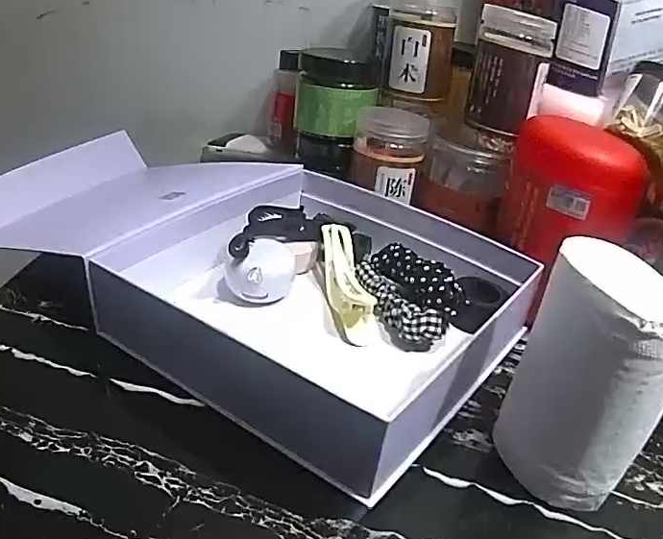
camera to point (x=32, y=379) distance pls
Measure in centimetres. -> Approximately 35.5 cm.
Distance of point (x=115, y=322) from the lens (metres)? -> That's 0.378 m.
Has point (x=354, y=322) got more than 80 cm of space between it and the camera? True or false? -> False
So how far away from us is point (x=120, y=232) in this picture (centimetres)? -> Point (x=120, y=232) sits about 40.5 cm away.
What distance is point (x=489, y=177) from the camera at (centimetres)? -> The camera is 47.4 cm from point (x=489, y=177).
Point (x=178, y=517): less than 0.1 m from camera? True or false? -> False
